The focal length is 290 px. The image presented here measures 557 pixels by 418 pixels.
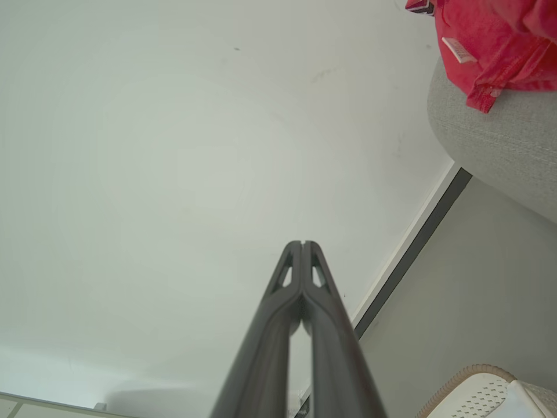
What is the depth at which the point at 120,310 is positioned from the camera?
82.4cm

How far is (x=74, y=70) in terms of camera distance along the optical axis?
1.854 ft

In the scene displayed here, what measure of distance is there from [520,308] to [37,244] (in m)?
1.056

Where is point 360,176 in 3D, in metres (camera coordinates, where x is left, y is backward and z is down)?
(-0.189, -0.652, -0.077)

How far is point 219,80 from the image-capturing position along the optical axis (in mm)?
573

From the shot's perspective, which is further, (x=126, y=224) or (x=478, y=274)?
(x=126, y=224)

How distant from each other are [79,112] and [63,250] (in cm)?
35.2

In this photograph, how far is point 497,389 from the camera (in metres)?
0.365

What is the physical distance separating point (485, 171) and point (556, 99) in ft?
0.395

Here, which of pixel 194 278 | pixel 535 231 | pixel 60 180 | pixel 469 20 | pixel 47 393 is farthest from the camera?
pixel 47 393

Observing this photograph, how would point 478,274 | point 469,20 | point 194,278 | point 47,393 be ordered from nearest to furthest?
point 469,20 < point 478,274 < point 194,278 < point 47,393

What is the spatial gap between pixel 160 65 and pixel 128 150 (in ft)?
0.602

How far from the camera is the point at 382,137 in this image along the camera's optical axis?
614mm

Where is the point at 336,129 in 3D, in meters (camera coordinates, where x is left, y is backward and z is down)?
(-0.123, -0.608, -0.169)

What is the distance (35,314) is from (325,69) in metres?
0.994

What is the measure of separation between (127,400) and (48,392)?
261 millimetres

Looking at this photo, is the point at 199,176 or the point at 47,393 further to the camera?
the point at 47,393

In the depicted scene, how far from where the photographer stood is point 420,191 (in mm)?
669

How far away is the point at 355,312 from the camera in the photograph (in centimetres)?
83.0

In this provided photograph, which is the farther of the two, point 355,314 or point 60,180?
point 355,314

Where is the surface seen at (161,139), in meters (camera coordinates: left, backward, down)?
(0.242, -0.621, -0.143)

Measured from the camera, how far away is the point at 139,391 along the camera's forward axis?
993 mm

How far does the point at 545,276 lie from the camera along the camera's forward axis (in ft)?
1.392
